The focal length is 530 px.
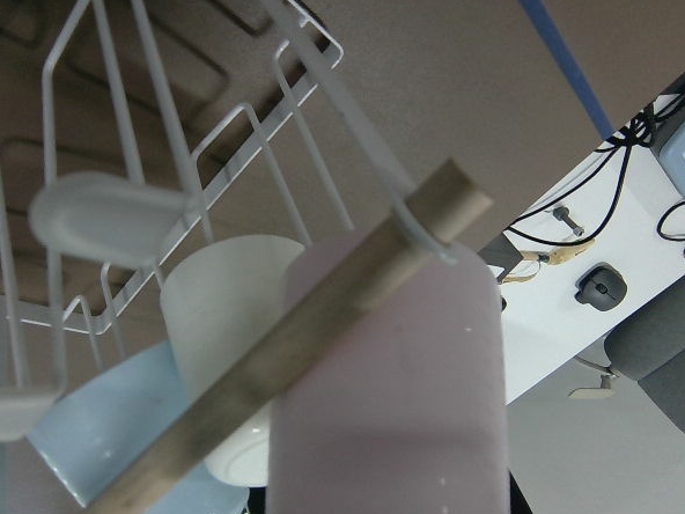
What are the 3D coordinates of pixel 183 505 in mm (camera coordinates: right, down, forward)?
(-62, 97, 210)

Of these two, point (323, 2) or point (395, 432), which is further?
point (323, 2)

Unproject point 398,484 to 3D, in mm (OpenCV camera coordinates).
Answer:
(12, 49, 117)

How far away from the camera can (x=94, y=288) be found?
1.055 feet

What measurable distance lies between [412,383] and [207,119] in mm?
193

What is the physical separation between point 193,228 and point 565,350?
876 millimetres

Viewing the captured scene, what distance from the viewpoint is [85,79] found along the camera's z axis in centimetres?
23.2

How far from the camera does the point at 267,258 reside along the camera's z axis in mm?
196

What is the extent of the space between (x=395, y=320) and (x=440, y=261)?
21 millimetres

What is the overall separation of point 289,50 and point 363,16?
0.042m

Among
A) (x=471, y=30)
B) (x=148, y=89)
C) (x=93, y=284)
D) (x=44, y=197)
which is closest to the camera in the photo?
(x=44, y=197)

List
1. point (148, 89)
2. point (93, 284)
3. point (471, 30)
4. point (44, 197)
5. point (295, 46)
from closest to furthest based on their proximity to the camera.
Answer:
point (44, 197) → point (295, 46) → point (148, 89) → point (471, 30) → point (93, 284)

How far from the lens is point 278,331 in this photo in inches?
5.11

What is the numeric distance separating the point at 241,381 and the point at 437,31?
229 mm

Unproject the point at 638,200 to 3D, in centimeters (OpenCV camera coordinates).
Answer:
(39.5, -7.5, 71.7)

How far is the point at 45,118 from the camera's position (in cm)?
21.8

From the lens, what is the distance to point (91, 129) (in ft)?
0.820

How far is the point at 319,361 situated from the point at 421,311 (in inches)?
1.10

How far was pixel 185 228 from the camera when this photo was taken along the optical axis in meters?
0.299

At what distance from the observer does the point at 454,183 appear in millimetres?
110

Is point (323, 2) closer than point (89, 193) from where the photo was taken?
No

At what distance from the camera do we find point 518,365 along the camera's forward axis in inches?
38.18

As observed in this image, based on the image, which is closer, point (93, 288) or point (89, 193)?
point (89, 193)
